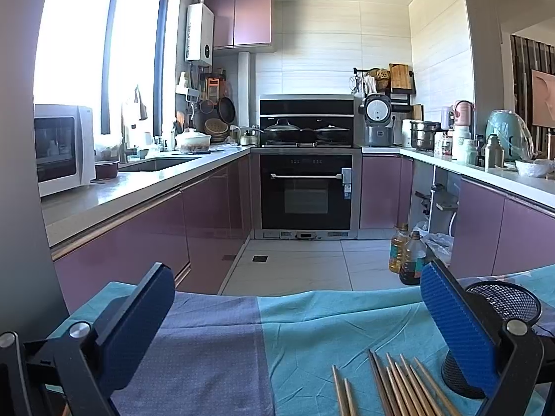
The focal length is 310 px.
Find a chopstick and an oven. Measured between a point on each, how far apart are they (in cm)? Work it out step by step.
Chopstick: at (353, 409), depth ≈ 22.0 cm
Oven: at (308, 196), depth ≈ 256.7 cm
Difference in the image plane ≈ 8.1 cm
Depth difference = 256.7 − 22.0 = 234.7 cm
Distance = √(difference in the image plane² + depth difference²) = √(8.1² + 234.7²) = 234.8 cm
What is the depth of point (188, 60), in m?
2.399
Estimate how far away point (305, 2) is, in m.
2.807
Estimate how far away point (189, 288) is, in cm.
117.9
